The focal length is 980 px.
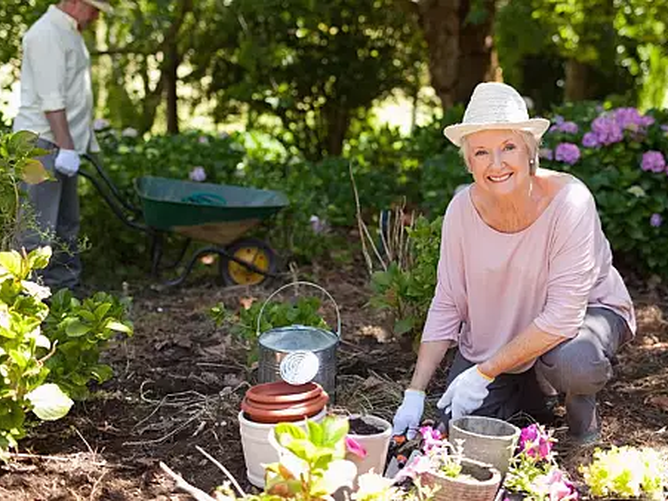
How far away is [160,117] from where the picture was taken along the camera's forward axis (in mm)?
8850

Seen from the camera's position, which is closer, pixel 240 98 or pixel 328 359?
pixel 328 359

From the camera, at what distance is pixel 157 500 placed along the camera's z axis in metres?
2.62

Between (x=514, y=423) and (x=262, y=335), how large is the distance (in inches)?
33.7

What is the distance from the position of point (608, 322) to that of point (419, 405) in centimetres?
63

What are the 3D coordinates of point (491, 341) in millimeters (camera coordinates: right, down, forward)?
(489, 284, 3029)

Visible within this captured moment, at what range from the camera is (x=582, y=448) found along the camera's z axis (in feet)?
9.50

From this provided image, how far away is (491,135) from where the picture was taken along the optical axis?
273 centimetres

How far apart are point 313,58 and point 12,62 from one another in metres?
2.37

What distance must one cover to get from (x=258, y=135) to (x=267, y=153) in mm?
741

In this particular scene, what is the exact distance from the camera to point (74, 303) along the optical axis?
117 inches

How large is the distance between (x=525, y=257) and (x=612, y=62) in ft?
26.2

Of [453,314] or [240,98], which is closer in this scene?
[453,314]

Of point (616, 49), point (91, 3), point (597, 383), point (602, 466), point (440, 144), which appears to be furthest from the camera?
point (616, 49)

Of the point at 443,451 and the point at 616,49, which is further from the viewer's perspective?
the point at 616,49

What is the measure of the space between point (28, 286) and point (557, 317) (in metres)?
1.43

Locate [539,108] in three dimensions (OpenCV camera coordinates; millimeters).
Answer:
(2220, -1526, 10475)

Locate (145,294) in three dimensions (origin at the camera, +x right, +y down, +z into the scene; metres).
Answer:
(-0.98, 0.23, 5.15)

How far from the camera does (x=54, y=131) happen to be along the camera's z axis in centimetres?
472

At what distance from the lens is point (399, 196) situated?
250 inches

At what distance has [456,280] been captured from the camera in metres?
3.03

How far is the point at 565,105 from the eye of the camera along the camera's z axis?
576 centimetres

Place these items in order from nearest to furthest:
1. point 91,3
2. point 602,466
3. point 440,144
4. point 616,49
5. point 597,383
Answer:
point 602,466
point 597,383
point 91,3
point 440,144
point 616,49
